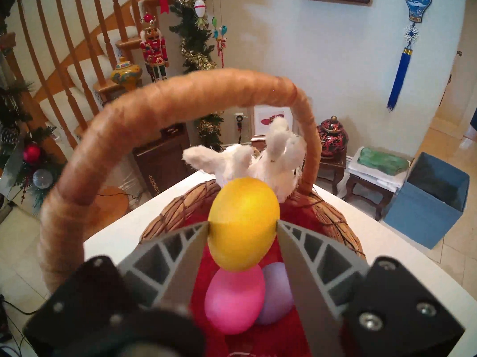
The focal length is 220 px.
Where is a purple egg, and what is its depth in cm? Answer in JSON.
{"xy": [276, 292], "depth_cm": 15.5}
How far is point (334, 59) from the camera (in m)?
1.169
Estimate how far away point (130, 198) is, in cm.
135.6
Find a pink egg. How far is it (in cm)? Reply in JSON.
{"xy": [234, 298], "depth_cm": 13.4}
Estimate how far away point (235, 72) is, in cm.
8.1
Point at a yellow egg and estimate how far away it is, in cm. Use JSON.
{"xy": [243, 223], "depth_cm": 11.7}
